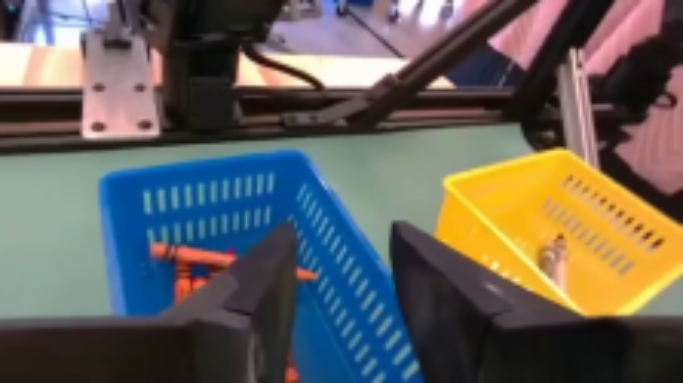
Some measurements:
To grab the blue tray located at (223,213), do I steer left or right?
Left.

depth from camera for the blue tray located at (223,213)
221 mm.

